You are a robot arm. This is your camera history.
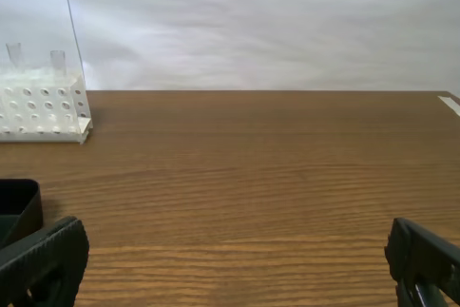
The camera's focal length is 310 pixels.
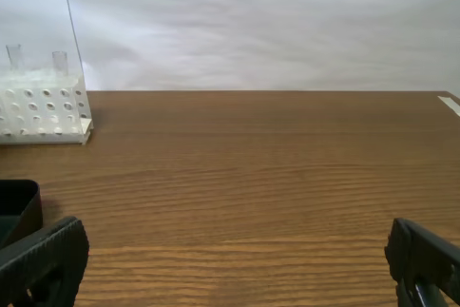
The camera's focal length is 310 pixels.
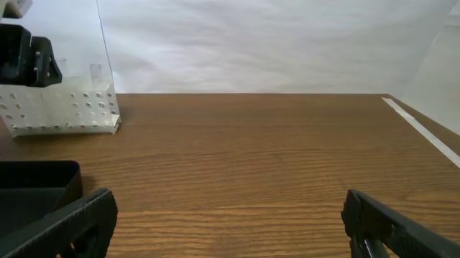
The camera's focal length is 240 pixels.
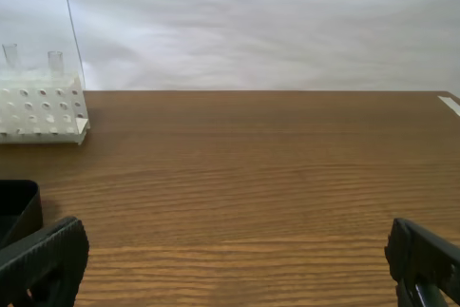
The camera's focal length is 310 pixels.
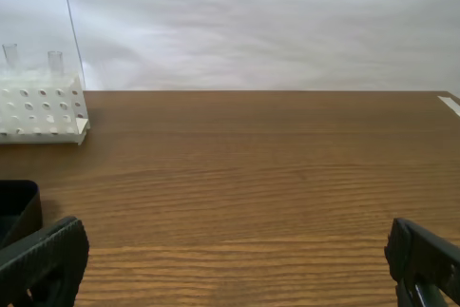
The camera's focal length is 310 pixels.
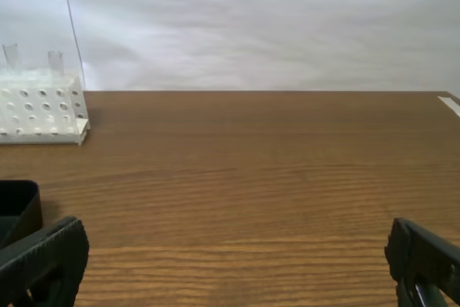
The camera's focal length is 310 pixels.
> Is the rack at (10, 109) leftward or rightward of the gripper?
left
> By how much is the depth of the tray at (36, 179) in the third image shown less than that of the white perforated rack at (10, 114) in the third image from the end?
10.1 cm
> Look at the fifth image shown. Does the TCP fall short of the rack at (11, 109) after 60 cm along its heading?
no
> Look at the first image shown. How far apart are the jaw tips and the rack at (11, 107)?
44.1 cm
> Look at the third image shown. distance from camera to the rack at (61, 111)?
41.5 cm
